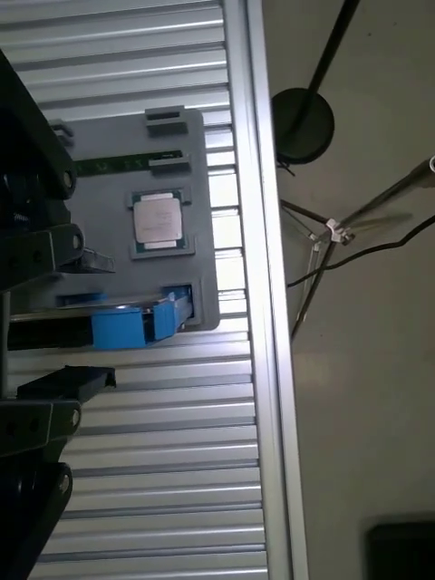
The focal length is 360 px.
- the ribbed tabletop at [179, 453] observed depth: 339 millimetres
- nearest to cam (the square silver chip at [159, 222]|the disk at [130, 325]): The disk
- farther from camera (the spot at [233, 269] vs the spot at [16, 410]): The spot at [233, 269]
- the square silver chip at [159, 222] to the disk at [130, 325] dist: 161 millimetres
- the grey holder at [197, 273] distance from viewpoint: 334 millimetres
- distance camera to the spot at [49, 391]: 116 millimetres
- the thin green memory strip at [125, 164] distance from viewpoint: 323 millimetres
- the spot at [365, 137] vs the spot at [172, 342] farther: The spot at [365, 137]
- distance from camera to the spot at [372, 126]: 1137 millimetres
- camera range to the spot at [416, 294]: 1154 millimetres
